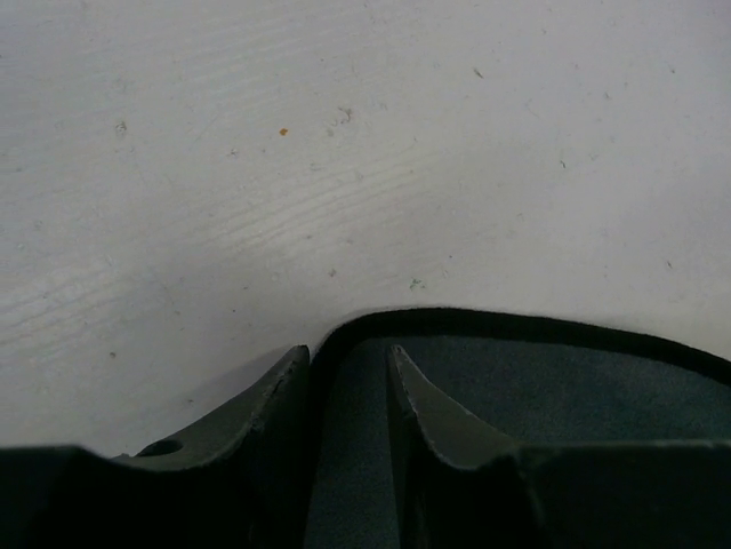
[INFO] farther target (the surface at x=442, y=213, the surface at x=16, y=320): surface at x=442, y=213
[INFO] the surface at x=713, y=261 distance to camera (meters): 0.220
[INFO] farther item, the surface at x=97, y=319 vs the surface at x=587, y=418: surface at x=587, y=418
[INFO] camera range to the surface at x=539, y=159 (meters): 0.189
